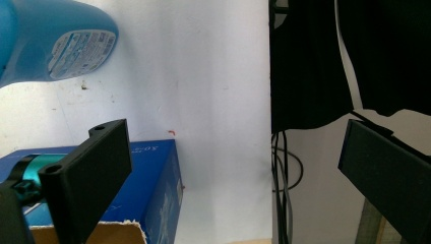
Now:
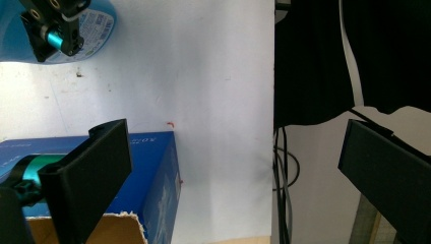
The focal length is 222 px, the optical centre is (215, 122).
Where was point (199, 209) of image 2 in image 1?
[202, 214]
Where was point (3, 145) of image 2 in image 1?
[14, 156]
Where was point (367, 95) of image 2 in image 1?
[366, 98]
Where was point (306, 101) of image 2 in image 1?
[304, 105]
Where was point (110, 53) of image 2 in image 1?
[112, 66]
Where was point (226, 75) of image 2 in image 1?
[224, 85]
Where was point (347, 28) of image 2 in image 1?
[342, 35]
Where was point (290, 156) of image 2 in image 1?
[292, 157]
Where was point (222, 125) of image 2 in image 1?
[221, 132]
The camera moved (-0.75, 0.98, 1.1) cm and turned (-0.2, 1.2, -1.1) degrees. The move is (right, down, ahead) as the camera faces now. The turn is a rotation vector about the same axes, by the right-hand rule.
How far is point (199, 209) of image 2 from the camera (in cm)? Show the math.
In image 1: (202, 214)
Lens distortion: small
With the camera's turn undone = (202, 214) rotated by (0.2, -1.2, 1.1) degrees = (196, 213)
Disparity in y = 213 - 209 = 4 px, too small to triangulate
Depth ~ 36.2 cm
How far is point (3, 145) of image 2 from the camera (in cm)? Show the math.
In image 1: (14, 156)
Lens distortion: small
With the camera's turn undone = (14, 156) rotated by (0.2, -1.2, 1.1) degrees = (5, 152)
Disparity in y = 152 - 145 = 7 px, too small to triangulate
Depth ~ 29.3 cm
